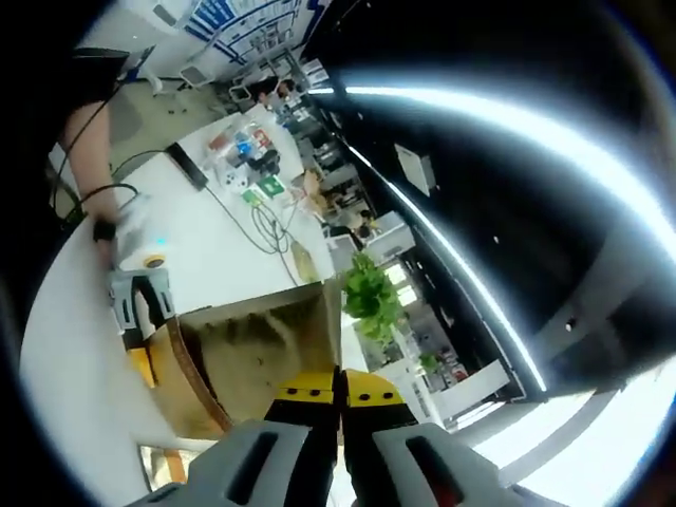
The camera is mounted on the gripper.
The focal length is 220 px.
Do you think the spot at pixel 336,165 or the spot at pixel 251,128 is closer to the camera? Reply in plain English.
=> Comparing the spot at pixel 336,165 and the spot at pixel 251,128, the smaller distance from the camera belongs to the spot at pixel 251,128.
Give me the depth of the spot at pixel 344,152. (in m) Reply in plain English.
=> The distance from the camera to the spot at pixel 344,152 is 6.23 m.
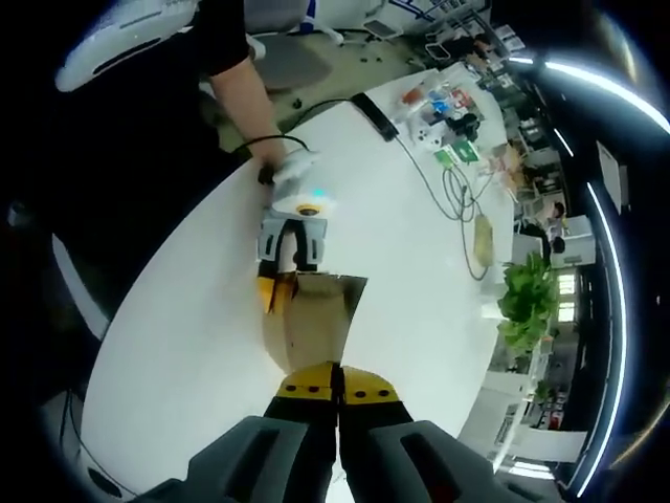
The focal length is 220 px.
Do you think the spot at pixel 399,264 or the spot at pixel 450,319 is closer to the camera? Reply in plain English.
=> Comparing the spot at pixel 399,264 and the spot at pixel 450,319, the smaller distance from the camera belongs to the spot at pixel 399,264.
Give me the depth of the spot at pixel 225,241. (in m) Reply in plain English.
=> The distance from the camera to the spot at pixel 225,241 is 0.30 m.
